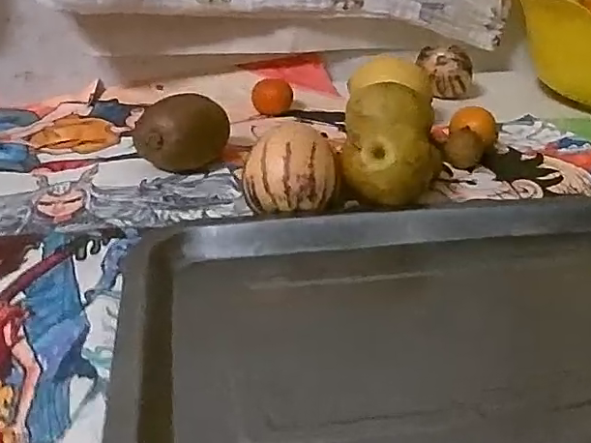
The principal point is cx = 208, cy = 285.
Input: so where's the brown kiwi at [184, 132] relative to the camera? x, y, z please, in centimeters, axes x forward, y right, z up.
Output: 44.2, -1.7, 10.1
